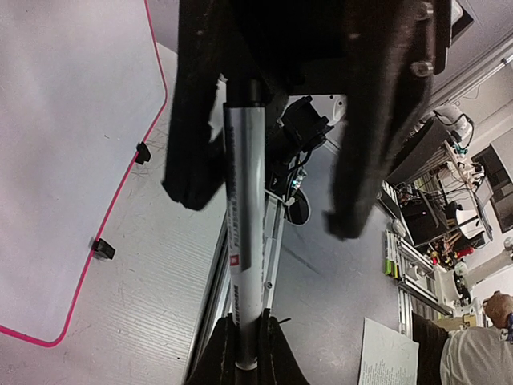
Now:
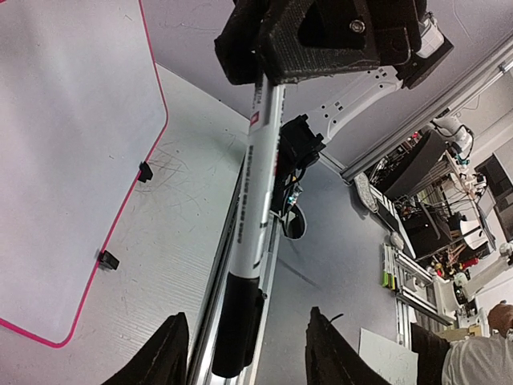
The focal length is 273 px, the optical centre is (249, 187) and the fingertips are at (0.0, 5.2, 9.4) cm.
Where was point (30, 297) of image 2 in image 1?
[19, 294]
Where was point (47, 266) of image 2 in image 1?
[37, 259]
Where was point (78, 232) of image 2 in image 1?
[71, 219]
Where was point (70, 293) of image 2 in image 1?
[62, 288]
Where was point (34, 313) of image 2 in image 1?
[23, 311]
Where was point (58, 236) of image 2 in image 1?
[48, 224]
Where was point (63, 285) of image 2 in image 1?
[55, 279]
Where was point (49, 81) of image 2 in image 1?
[41, 53]
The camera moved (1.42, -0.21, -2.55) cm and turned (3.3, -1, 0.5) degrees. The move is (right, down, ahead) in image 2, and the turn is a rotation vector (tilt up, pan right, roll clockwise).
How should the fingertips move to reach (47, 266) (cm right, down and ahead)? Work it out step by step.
Match in image 1: (37, 259)
Lens distortion: too large to triangulate
Depth ≈ 21.1 cm
Right of the camera ≈ -19.9 cm
Down from the camera ≈ 7.8 cm
From the fingertips = (right, down, depth) - fingertips = (-19.9, 7.8, 21.1) - (0.0, 5.2, 9.4) = (-19.9, 2.6, 11.7) cm
Is that point where the fingertips would close? no
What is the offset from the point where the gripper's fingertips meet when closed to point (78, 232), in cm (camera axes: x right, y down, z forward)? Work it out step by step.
Match in image 1: (71, 219)
Lens distortion: too large to triangulate
Depth ≈ 26.2 cm
Right of the camera ≈ -19.1 cm
Down from the camera ≈ 5.0 cm
From the fingertips = (right, down, depth) - fingertips = (-19.1, 5.0, 26.2) - (0.0, 5.2, 9.4) = (-19.1, -0.2, 16.8) cm
Is that point where the fingertips would close? no
